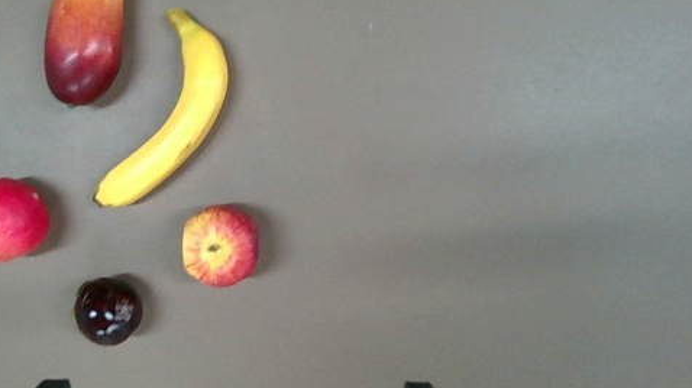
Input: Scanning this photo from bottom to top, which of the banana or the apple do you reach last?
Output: The banana.
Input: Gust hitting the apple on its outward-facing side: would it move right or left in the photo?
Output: Right.
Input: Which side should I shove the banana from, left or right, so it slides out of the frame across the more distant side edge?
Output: Left.
